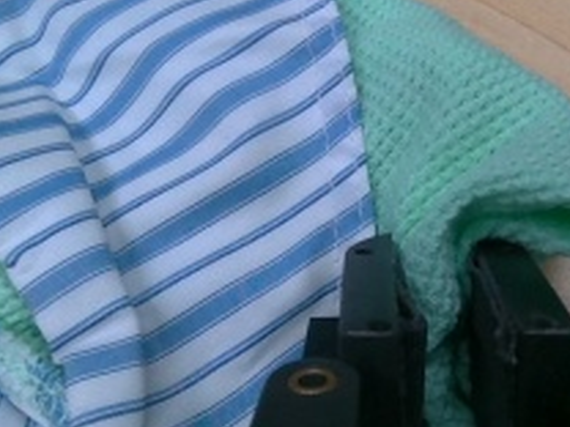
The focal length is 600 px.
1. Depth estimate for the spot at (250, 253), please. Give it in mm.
The spot at (250, 253) sits 99 mm from the camera.
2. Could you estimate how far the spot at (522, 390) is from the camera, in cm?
From the lens, the spot at (522, 390) is about 6.5 cm away.
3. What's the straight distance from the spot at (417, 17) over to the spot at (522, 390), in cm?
Measured point to point, the spot at (417, 17) and the spot at (522, 390) are 7.4 cm apart.
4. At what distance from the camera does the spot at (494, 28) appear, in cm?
From the viewpoint of this photo, the spot at (494, 28) is 13.4 cm away.
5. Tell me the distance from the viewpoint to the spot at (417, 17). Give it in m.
The camera is separated from the spot at (417, 17) by 0.112 m.
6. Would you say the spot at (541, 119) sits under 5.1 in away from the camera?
yes
